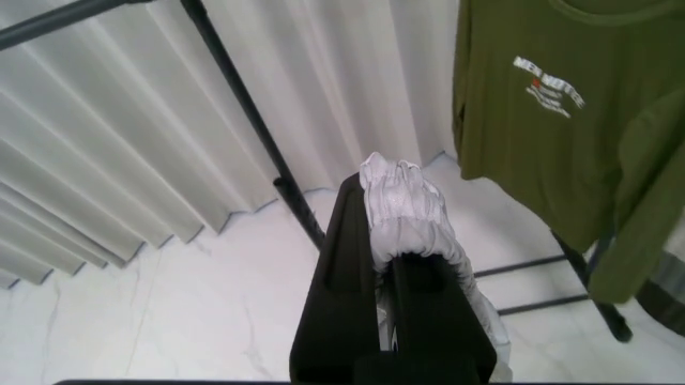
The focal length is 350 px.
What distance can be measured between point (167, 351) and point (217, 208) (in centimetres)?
63.1

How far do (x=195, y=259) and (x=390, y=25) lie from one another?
128.7 centimetres

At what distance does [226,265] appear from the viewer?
60.16 inches

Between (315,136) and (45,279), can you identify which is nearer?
(315,136)

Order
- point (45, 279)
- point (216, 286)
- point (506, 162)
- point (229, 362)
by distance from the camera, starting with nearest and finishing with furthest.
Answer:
point (506, 162)
point (229, 362)
point (216, 286)
point (45, 279)

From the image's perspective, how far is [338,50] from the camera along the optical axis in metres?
1.115

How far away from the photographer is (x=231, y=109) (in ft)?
4.051

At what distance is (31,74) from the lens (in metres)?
1.035

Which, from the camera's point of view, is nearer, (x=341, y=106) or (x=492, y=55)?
(x=492, y=55)

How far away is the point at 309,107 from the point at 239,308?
835 millimetres

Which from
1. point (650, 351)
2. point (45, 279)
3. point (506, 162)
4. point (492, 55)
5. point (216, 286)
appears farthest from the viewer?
point (45, 279)

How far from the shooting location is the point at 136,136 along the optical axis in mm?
1260

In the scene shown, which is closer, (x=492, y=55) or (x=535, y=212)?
(x=492, y=55)

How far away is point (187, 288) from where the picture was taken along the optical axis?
59.60 inches

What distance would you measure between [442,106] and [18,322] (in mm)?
2226

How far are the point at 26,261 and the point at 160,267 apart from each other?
2.386 ft

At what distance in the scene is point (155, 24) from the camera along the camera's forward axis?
0.995 meters

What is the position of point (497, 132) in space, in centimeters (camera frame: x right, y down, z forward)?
(33.0, -13.3, 71.9)

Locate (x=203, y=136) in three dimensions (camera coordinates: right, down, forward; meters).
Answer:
(-0.518, -0.226, 1.318)

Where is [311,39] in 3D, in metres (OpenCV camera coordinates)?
(-0.087, -0.496, 1.088)

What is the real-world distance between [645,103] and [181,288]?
5.349ft

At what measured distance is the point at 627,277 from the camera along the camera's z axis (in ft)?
2.249

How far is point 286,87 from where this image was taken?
1.211 metres
